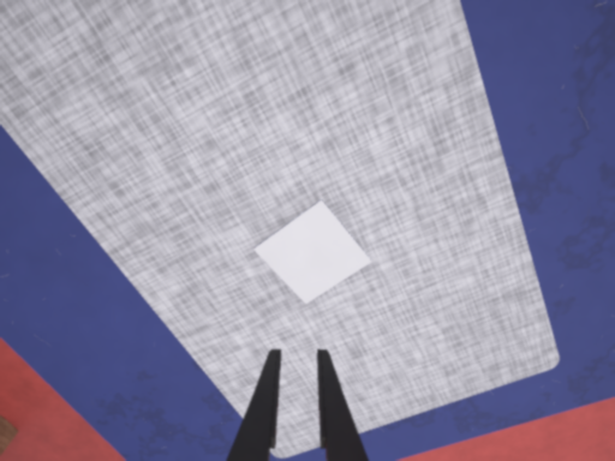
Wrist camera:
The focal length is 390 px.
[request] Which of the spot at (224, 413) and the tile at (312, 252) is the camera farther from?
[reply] the spot at (224, 413)
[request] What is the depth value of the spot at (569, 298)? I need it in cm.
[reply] approximately 28 centimeters
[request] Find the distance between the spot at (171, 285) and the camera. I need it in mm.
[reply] approximately 267 millimeters
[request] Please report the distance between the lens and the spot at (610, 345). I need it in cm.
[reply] approximately 29 centimeters
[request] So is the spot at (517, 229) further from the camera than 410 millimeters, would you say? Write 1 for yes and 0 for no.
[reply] 0
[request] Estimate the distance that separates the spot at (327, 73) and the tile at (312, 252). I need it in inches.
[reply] approximately 4 inches
